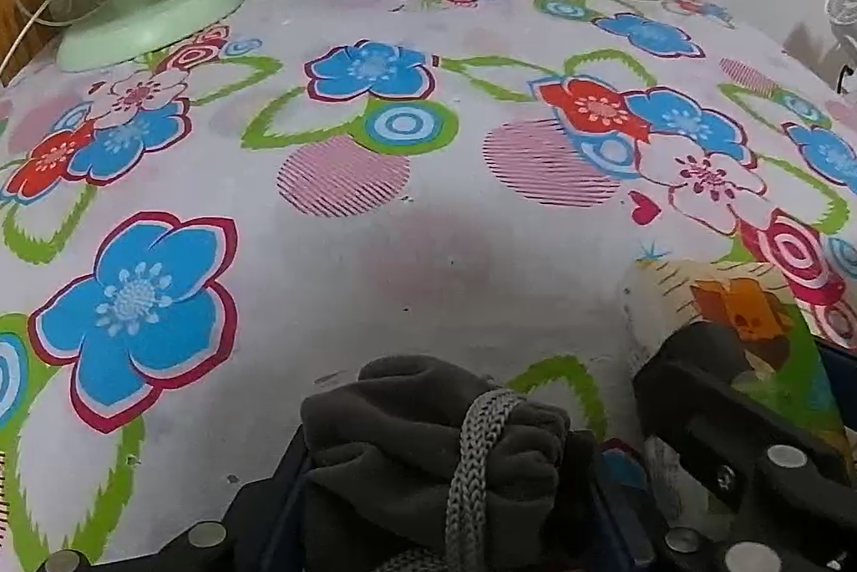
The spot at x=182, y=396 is 0 inches above the work surface.
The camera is 5 inches above the work surface.
